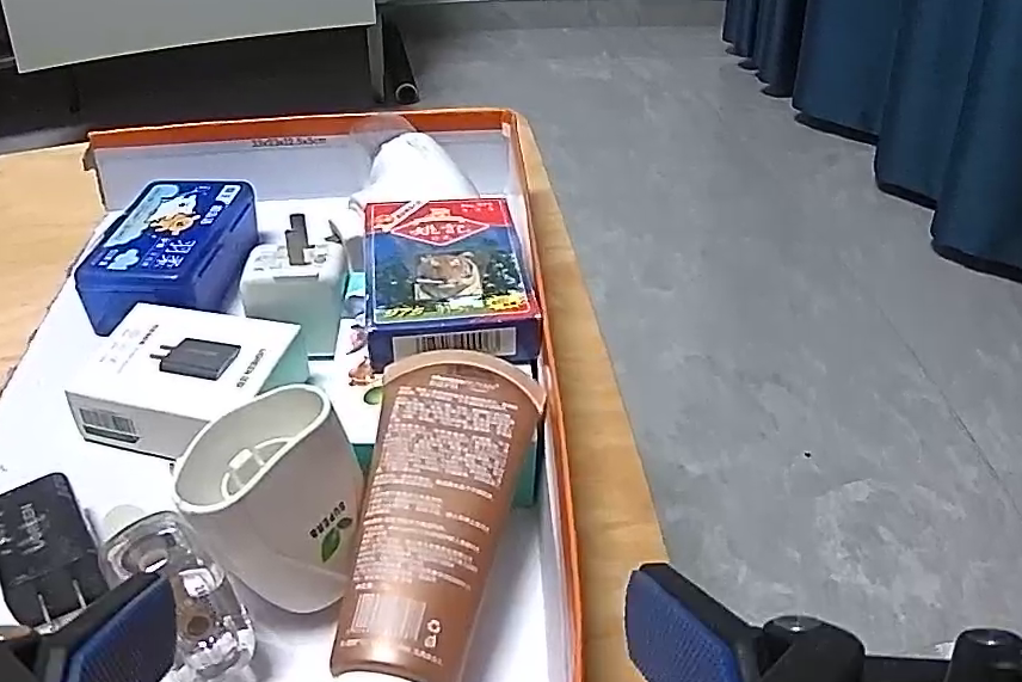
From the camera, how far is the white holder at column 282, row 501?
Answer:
9.3 in
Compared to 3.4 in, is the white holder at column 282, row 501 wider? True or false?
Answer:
false
